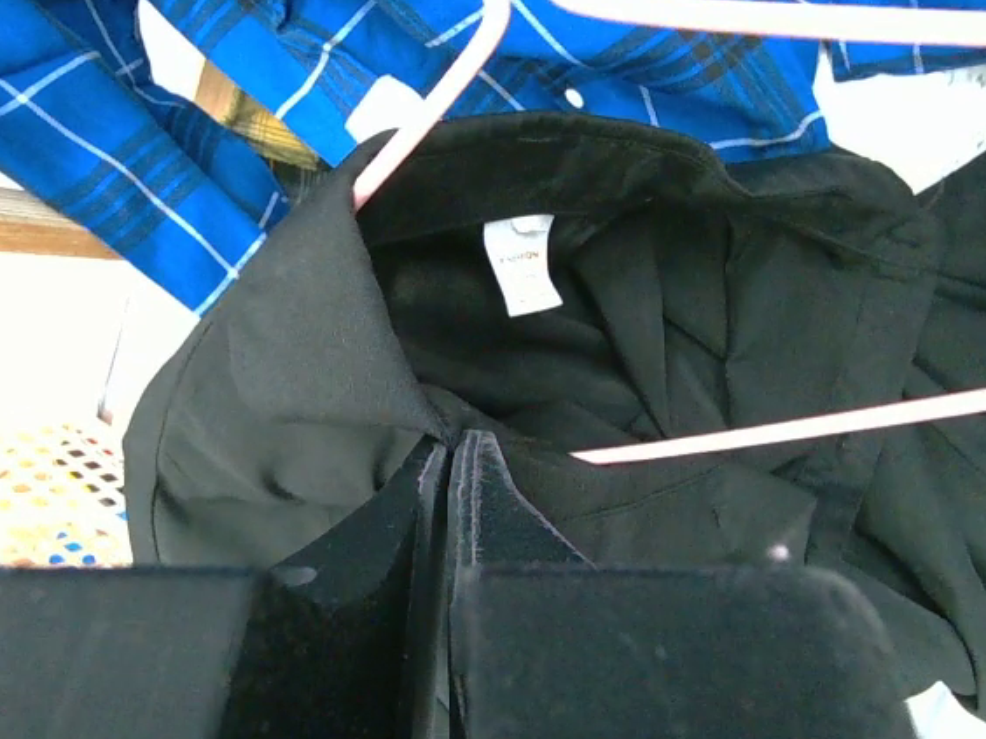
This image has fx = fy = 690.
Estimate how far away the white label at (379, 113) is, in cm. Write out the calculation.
Real span ~ 3.8 cm
Edges: (355, 138), (407, 86)
Apparent span = sqrt((407 - 355)**2 + (138 - 86)**2) = 74 px
Distance = focal length * real span / apparent span = 690 * 3.8 / 74 = 35.4 cm
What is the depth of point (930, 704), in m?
0.361
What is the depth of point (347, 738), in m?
0.050
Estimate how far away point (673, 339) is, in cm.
33.6
